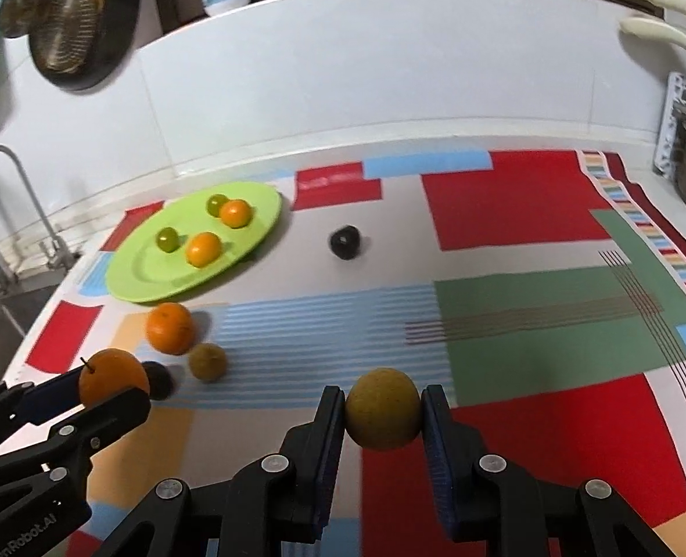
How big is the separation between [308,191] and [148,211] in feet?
0.84

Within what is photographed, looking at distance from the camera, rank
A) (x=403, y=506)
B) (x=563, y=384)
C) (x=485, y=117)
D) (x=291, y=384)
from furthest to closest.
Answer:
(x=485, y=117), (x=291, y=384), (x=563, y=384), (x=403, y=506)

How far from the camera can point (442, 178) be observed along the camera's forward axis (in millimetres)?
401

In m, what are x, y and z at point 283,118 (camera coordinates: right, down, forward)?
(-0.080, -0.204, 0.422)

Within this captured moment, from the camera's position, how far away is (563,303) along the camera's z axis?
229 millimetres

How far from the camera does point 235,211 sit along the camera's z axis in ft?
1.22

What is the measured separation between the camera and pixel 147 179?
0.48 m

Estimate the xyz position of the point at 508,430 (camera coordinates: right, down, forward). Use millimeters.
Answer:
(90, 84, 170)

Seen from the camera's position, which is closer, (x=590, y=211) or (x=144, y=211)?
(x=590, y=211)

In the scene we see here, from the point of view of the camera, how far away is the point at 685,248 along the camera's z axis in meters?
0.24

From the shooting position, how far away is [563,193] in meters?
0.34

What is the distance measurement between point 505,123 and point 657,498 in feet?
1.42

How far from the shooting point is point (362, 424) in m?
0.10

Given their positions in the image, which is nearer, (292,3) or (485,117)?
(292,3)

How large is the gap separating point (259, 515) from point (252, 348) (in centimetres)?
20.0

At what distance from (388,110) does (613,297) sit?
1.080 feet

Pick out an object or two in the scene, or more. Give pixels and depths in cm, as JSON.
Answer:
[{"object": "similar yellowish fruit", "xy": [207, 362], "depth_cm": 22.3}, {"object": "dark plum", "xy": [160, 380], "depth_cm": 22.2}, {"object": "dull yellow-brown round fruit", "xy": [384, 409], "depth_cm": 10.4}]

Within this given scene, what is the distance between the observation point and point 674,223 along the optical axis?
0.28 m
